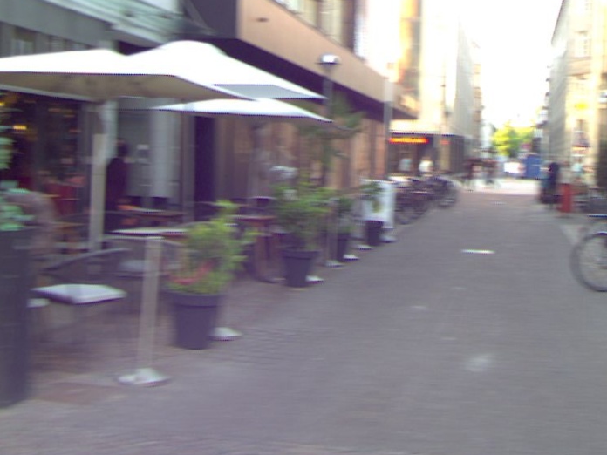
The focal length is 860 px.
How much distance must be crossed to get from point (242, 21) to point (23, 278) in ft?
39.4

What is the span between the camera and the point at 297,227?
10186mm

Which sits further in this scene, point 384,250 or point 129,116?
point 129,116

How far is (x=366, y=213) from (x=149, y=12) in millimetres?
5230

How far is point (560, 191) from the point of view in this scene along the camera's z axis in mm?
25272

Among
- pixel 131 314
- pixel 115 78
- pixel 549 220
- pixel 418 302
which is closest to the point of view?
pixel 131 314

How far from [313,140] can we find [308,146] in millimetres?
195

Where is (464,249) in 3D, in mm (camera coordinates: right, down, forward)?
(2739, 349, 14602)

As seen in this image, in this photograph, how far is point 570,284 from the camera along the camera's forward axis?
402 inches

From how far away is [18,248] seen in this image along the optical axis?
5.05 meters

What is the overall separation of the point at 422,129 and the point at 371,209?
56611 mm

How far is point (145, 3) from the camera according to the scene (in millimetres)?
15024

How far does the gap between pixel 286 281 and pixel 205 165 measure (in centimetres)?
925

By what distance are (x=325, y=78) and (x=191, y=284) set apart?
1212 cm

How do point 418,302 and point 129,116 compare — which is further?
point 129,116

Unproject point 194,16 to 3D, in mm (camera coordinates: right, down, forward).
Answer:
(-2065, -3847, 16039)

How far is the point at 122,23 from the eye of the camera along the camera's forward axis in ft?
46.6

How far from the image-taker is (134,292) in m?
8.92

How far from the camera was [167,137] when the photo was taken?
1636cm

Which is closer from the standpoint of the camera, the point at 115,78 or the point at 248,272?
the point at 115,78

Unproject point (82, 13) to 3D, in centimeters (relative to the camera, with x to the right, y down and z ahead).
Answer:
(-337, -315, 1302)

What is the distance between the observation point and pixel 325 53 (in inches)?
719

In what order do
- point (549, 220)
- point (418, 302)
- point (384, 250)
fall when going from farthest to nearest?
1. point (549, 220)
2. point (384, 250)
3. point (418, 302)
